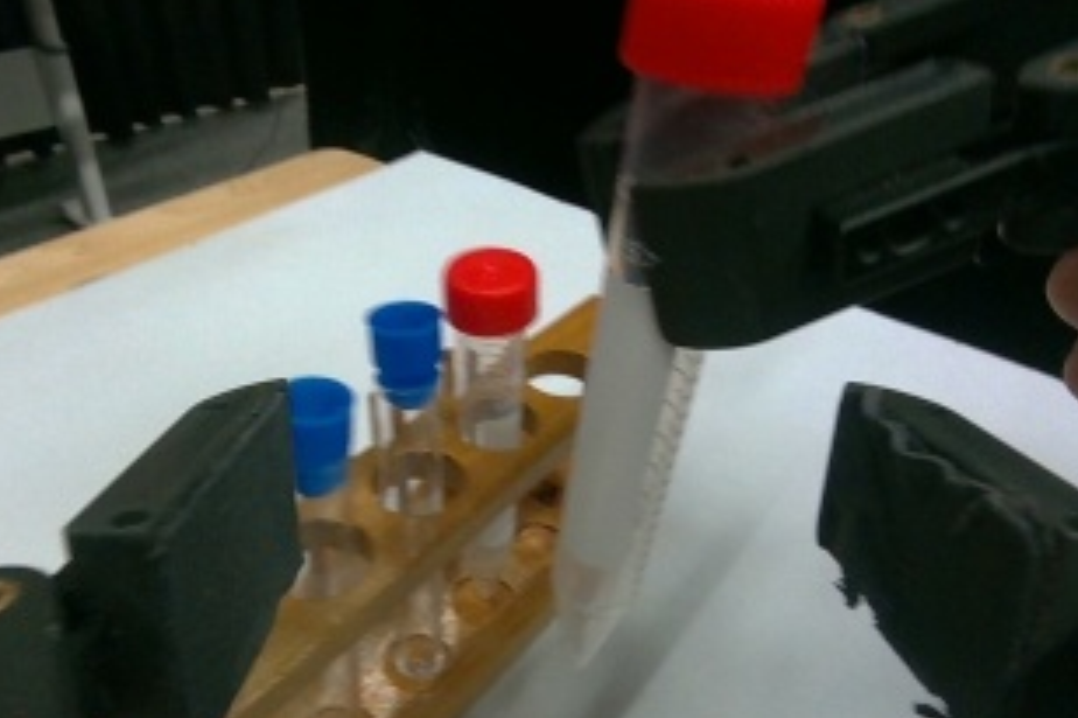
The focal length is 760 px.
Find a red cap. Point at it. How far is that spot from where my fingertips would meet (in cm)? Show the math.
Where the fingertips would meet: at (559, 448), depth ≈ 11.2 cm
Red cap: at (719, 36), depth ≈ 8.2 cm
Ahead = object depth - fingertip depth = 8.2 - 11.2 = -3.0 cm
Right of the fingertips ≈ 1.5 cm
Down from the fingertips ≈ -4.6 cm
Total distance = √(ahead² + right² + down²) = √((-3.0)² + 1.5² + (-4.6)²) = 5.7 cm
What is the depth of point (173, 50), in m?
2.100
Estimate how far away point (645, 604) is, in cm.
26.0
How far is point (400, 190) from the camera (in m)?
0.518
